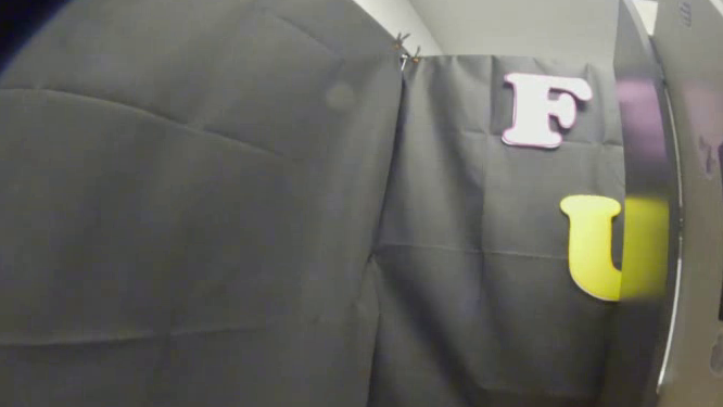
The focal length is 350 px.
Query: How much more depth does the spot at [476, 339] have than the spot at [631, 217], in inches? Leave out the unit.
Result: 11.2
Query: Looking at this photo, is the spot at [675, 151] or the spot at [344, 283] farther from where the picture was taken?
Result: spot at [344, 283]
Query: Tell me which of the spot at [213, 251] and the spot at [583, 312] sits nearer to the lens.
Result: spot at [213, 251]
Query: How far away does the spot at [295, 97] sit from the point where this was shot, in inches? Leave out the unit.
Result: 31.6
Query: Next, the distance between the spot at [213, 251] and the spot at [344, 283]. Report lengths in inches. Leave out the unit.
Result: 15.2
